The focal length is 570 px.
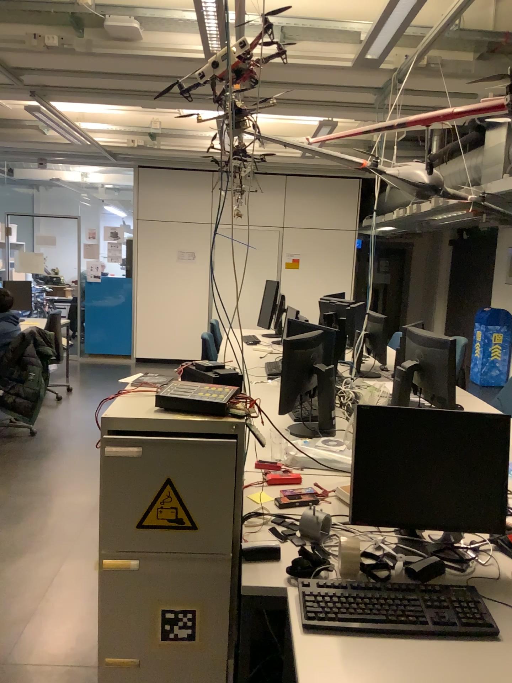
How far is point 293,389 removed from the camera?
274 cm

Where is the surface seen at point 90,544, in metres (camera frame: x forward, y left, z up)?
(3.04, 0.88, -1.13)

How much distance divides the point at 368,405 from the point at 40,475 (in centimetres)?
291

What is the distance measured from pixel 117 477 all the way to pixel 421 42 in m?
2.90

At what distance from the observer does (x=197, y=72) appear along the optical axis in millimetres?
3830

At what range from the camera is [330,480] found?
2.16 metres

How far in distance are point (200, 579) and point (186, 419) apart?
1.50 feet

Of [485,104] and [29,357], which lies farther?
[29,357]

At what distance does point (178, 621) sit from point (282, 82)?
3.55 metres

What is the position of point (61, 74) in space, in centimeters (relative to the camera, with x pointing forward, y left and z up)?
(406, 139, 186)

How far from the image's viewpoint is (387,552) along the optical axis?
5.32 ft

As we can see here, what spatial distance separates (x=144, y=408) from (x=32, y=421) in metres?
3.49

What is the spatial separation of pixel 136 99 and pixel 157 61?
0.53 meters

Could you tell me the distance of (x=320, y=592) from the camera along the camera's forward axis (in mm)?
1383

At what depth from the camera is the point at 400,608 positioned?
135 centimetres

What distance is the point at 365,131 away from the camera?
192cm

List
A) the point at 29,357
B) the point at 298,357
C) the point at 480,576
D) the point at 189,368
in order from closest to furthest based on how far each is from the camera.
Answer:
the point at 480,576 < the point at 189,368 < the point at 298,357 < the point at 29,357

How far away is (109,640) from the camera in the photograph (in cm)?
165

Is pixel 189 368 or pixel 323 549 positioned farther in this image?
pixel 189 368

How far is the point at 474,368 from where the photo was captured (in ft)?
13.1

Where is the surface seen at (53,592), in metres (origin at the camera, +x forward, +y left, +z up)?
(2.59, 0.92, -1.18)

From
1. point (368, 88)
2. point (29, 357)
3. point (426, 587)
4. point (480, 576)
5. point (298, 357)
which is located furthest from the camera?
point (29, 357)

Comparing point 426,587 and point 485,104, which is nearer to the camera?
point 426,587
